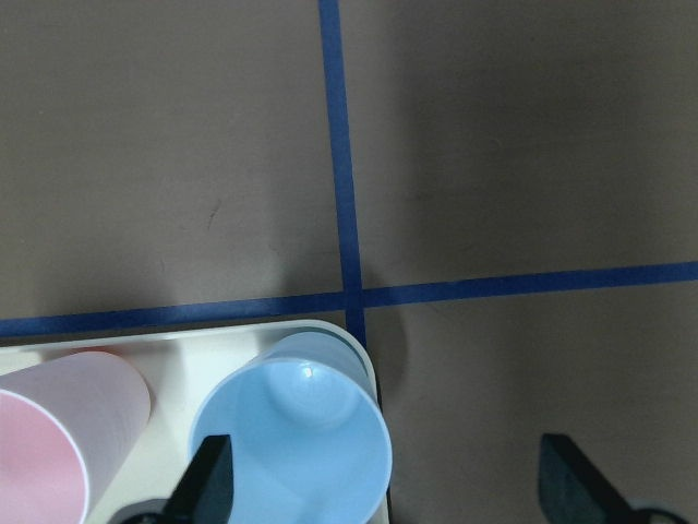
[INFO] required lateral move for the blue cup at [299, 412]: left
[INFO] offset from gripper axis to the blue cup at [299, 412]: 4.1 cm left, 3.4 cm down
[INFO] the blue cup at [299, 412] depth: 27.1 cm
